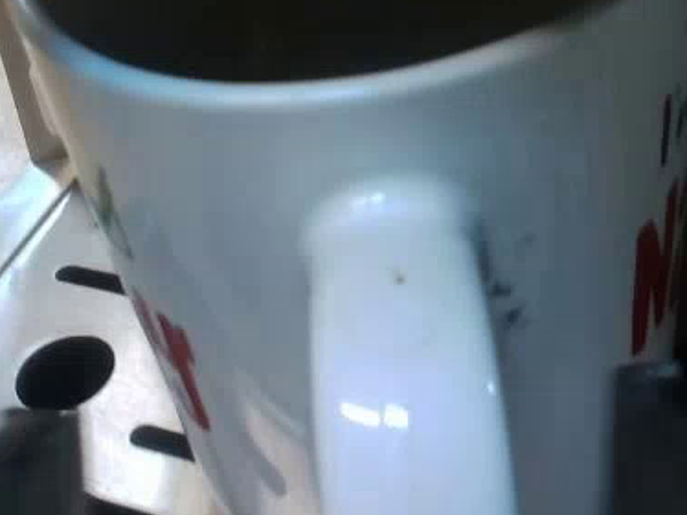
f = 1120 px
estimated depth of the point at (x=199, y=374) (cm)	14.6
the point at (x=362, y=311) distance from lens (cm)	10.2
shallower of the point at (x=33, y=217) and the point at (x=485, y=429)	point at (x=485, y=429)
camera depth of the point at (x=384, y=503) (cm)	9.2
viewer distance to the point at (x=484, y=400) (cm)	9.6
